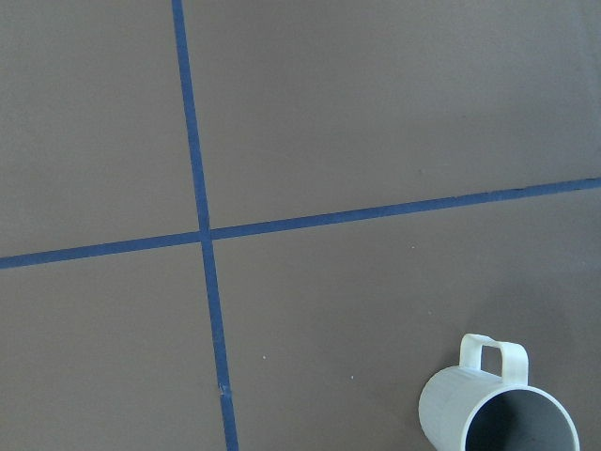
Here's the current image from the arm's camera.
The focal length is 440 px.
A string stretched from the surface at (114, 225) to the surface at (357, 255) would measure 22 cm.
A string stretched from the surface at (348, 95) to the surface at (110, 82) would measure 22 cm.
A string stretched from the surface at (485, 202) to the surface at (97, 61) would measure 38 cm.
The distance between the lens and the surface at (357, 255) is 39 cm.
Along the camera's viewing axis, the surface at (97, 61) is 40 cm out.
